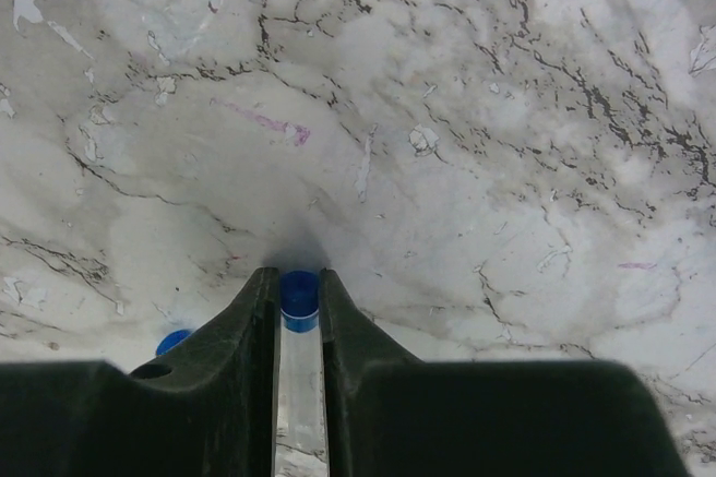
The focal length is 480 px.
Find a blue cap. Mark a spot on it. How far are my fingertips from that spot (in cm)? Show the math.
Where the fingertips would meet: pixel (300, 278), depth: about 14.9 cm
Blue cap: pixel (299, 283), depth: about 14.8 cm
Ahead = object depth - fingertip depth = 14.8 - 14.9 = -0.1 cm
Right of the fingertips: about 0.0 cm
Down from the fingertips: about 0.2 cm
Distance = sqrt(ahead^2 + right^2 + down^2) = sqrt((-0.1)^2 + 0.0^2 + 0.2^2) = 0.2 cm
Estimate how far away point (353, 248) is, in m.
0.145
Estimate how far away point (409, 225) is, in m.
0.140
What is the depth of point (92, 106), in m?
0.122
